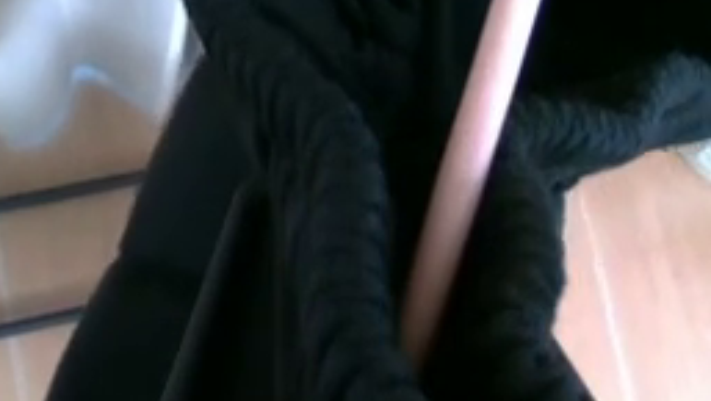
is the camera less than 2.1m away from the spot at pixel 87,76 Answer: Yep.
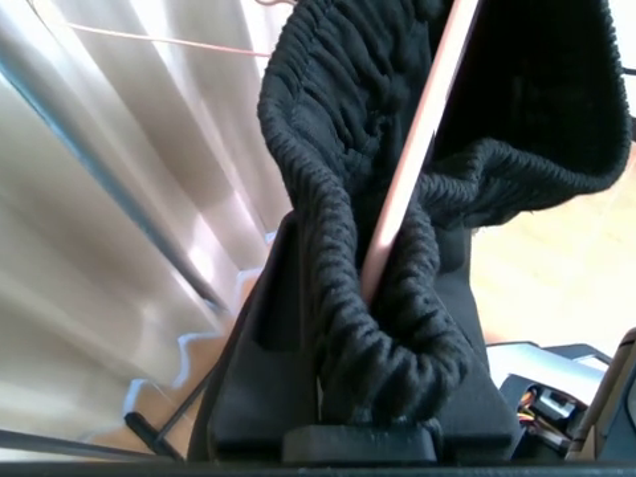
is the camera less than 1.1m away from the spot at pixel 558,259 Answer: Nope.
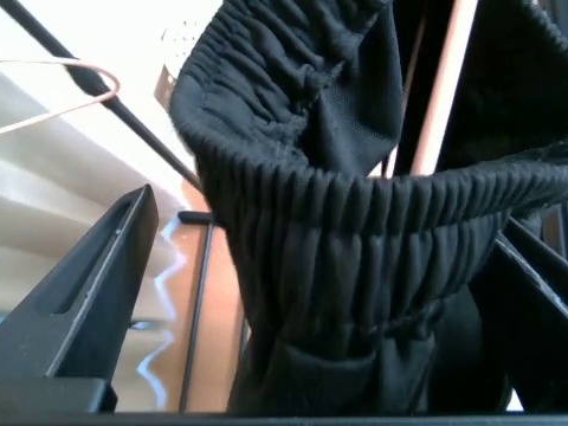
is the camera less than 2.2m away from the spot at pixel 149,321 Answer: Yep.
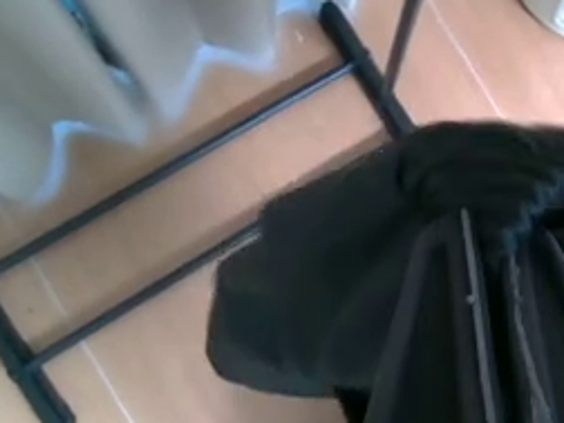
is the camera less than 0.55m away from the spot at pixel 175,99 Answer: Nope.
